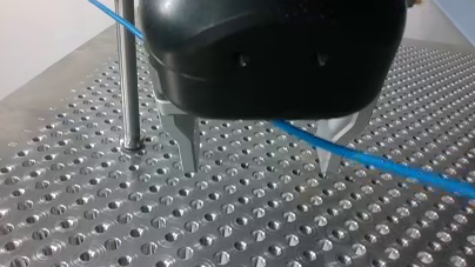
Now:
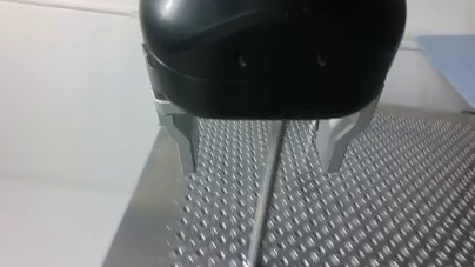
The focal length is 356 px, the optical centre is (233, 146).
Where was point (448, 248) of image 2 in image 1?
[384, 145]
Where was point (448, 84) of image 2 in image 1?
[455, 32]
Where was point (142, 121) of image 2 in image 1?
hidden
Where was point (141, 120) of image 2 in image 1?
hidden
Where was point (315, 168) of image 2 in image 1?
hidden
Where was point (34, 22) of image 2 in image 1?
out of view
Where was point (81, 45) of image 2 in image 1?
out of view
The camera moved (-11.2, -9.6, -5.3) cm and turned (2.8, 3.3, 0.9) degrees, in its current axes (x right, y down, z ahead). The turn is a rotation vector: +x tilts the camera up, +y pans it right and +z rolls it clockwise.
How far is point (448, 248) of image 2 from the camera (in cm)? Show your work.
In image 1: (384, 145)
Lens distortion: small
Corrected for the turn = (384, 145) rotated by (-2.8, -3.3, -0.9) degrees = (361, 160)
Shift in y = 160 - 248 = -88 px
Pixels from centre = 160 - 146 = 14 px
Depth = (focal length * move down - pixels from centre * move ahead) / shift = (356 * (-9.6) - 14 * (-5.3)) / (-88) = (-3417.6 - (-74.2)) / (-88) = -3343.4 / (-88) = 38.0 cm
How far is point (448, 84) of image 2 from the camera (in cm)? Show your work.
In image 1: (455, 32)
Lens distortion: small
Corrected for the turn = (455, 32) rotated by (-2.8, -3.3, -0.9) degrees = (423, 51)
Shift in y = 51 - 84 = -33 px
Pixels from centre = 51 - 146 = -95 px
Depth = (focal length * move down - pixels from centre * move ahead) / shift = (356 * (-9.6) - (-95) * (-5.3)) / (-33) = (-3417.6 - 503.5) / (-33) = -3921.1 / (-33) = 118.8 cm
